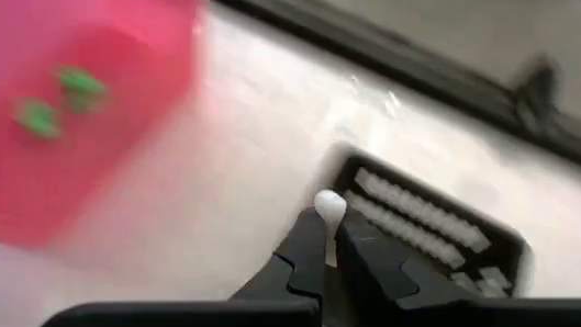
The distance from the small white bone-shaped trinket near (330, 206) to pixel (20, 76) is 27.2 cm.
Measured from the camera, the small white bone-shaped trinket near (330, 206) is 10.4 cm away.
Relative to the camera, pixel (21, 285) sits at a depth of 20.1 cm.
